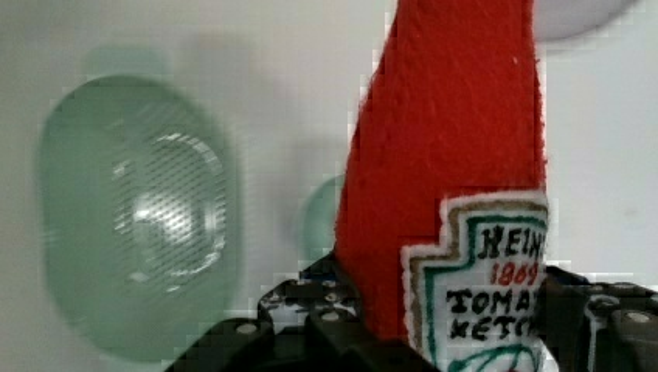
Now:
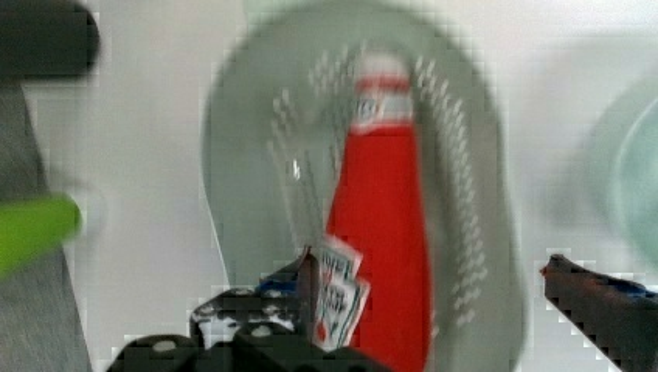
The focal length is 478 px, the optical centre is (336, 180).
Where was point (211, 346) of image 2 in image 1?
on the gripper
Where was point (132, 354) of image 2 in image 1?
on the gripper
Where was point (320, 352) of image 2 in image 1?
on the gripper
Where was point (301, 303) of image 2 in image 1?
on the gripper
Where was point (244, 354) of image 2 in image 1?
on the gripper
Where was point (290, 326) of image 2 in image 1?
on the gripper
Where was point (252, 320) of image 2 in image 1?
on the gripper
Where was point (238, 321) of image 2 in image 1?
on the gripper
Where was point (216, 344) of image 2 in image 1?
on the gripper
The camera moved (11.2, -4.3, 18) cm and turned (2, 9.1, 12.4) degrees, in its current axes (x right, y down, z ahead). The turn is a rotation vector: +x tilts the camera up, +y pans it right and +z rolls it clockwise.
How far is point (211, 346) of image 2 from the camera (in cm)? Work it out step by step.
Same point in image 1: it moves with the camera, so can't triangulate
Depth by eye ≈ 10.2 cm
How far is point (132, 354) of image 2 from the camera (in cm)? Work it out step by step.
Same point in image 1: it moves with the camera, so can't triangulate
Depth by eye ≈ 9.0 cm
